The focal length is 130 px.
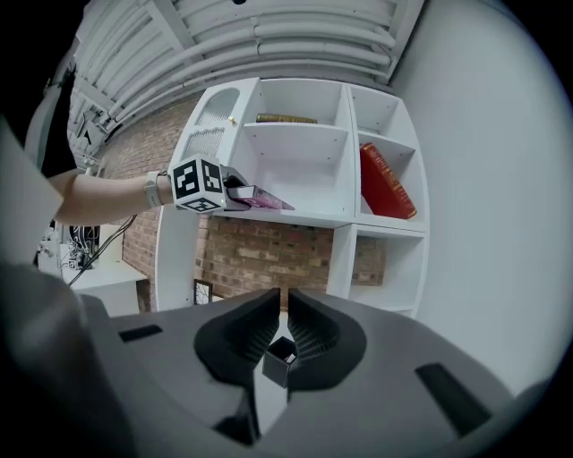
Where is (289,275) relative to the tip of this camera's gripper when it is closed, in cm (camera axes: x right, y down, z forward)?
(2.5, 19.7, 56.2)

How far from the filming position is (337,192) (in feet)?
1.69

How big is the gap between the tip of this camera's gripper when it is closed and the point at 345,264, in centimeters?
34.3

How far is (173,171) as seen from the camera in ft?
0.57

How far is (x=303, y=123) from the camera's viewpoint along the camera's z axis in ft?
1.33

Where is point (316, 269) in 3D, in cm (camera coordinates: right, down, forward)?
(15.3, 22.0, 65.9)

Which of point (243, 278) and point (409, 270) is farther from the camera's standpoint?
point (243, 278)

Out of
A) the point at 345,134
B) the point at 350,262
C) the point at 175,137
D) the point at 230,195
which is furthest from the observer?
the point at 175,137

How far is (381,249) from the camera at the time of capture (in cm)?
63.3

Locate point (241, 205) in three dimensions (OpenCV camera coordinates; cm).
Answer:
(-10.9, -5.1, 32.1)

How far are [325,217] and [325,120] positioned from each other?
2.145ft

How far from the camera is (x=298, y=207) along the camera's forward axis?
622mm

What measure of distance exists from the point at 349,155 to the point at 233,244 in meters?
0.68

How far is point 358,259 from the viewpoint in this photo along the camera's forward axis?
2.108ft

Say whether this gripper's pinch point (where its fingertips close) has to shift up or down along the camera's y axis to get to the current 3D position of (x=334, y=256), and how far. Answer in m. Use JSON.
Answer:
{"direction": "down", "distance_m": 0.070}

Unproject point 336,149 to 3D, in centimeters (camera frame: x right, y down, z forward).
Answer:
(20.9, -31.9, 50.5)

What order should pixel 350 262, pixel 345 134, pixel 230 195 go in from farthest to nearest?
pixel 345 134 > pixel 350 262 > pixel 230 195

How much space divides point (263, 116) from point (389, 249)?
2.481ft

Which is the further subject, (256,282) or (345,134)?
(256,282)

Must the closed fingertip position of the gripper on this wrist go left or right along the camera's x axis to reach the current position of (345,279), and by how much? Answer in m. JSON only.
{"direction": "right", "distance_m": 0.180}

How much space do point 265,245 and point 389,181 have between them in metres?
0.60

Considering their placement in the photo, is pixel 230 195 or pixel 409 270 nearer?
pixel 230 195

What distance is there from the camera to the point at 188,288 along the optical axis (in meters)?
0.59

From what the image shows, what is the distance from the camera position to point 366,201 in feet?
1.67

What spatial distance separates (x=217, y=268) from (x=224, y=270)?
47 mm

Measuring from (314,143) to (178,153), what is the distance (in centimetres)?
55.8

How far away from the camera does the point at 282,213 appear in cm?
38.8
